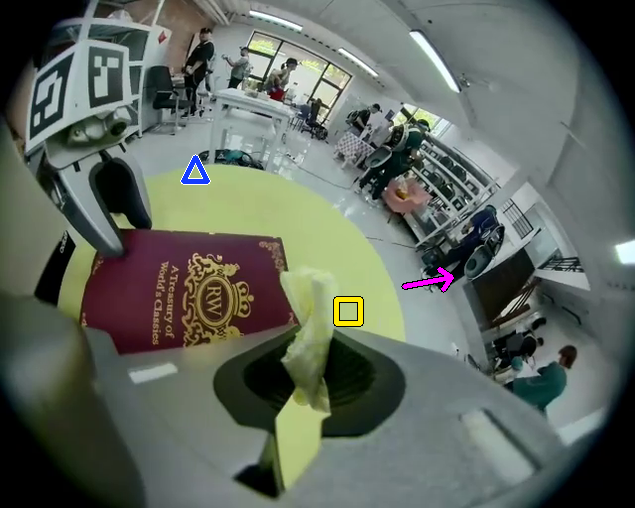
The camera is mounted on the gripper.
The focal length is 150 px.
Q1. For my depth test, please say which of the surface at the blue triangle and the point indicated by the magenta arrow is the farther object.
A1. The point indicated by the magenta arrow.

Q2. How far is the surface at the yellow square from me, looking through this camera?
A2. 23.6cm.

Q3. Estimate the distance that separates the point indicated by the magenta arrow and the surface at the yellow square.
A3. 258.5cm.

